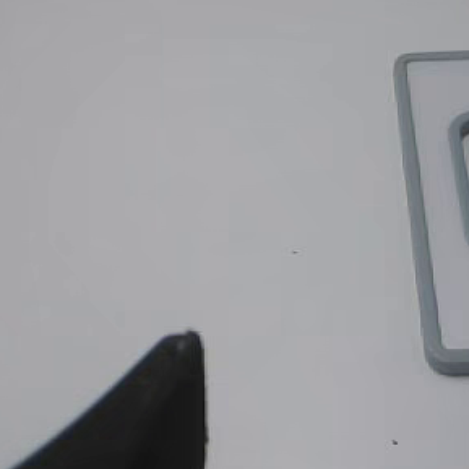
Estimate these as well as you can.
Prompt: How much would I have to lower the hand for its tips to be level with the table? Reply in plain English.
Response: I'd estimate 9.3 in.

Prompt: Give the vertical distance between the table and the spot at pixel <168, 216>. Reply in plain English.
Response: Its height is 0.0 in.

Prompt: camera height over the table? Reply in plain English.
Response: The camera is at 13.7 in.

